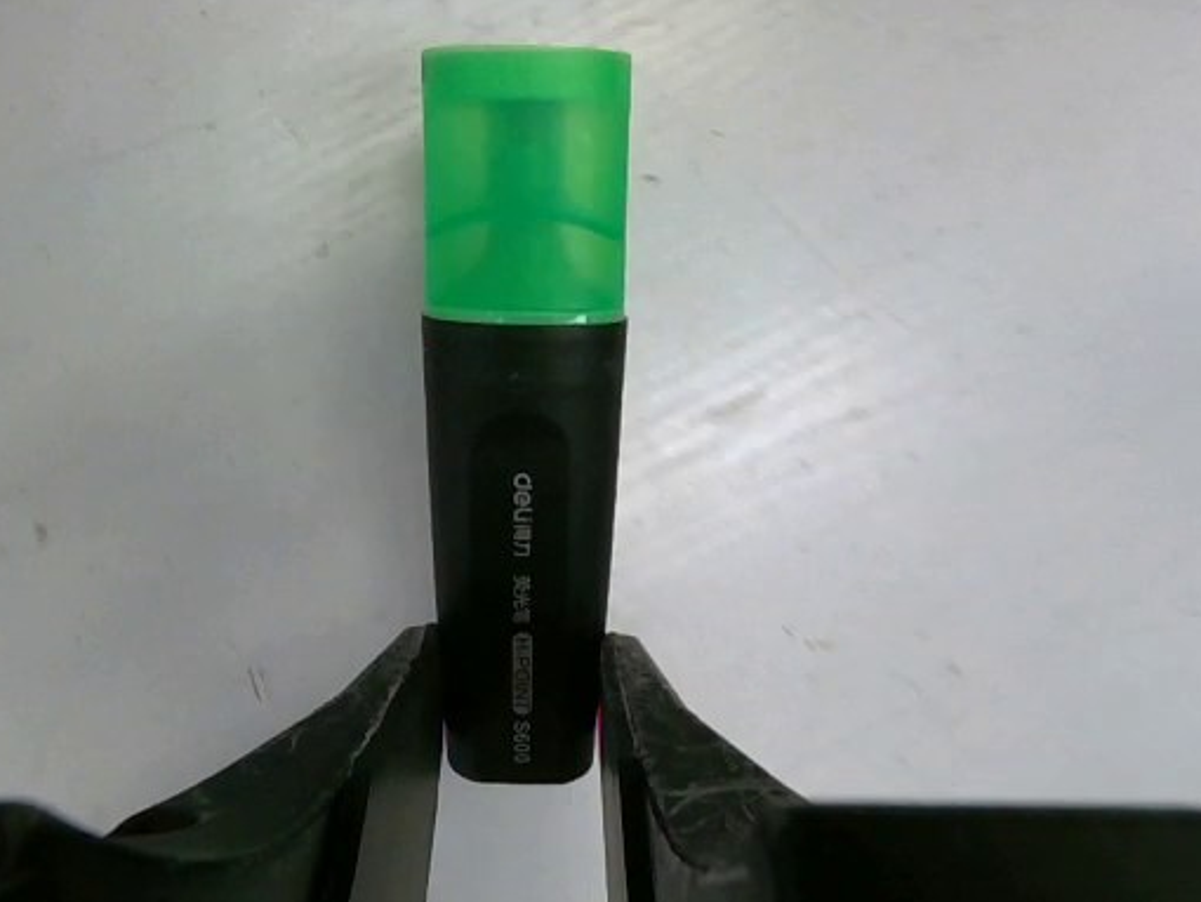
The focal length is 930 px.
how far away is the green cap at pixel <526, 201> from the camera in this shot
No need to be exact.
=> Estimated at 11 cm.
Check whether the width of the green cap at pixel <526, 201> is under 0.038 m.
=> yes
